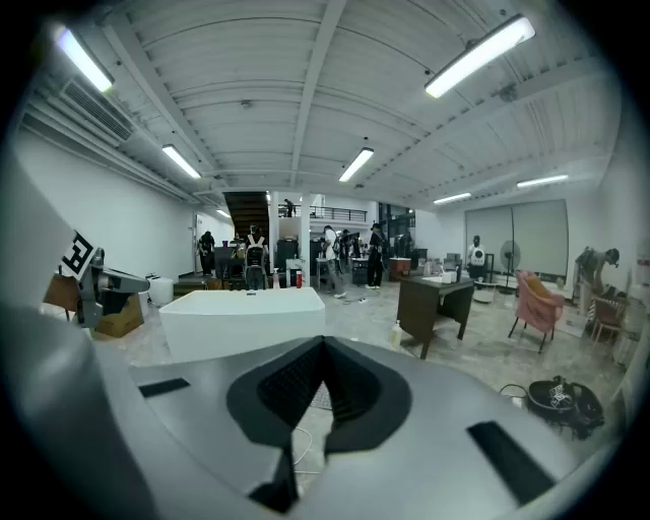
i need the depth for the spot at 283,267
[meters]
4.079m
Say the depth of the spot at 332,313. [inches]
96.5in
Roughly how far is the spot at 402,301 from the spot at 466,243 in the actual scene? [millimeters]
4783mm
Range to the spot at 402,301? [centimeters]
150.6cm
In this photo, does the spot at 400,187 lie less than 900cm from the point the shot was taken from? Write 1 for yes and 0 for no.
1
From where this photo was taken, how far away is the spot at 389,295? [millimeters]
3426mm
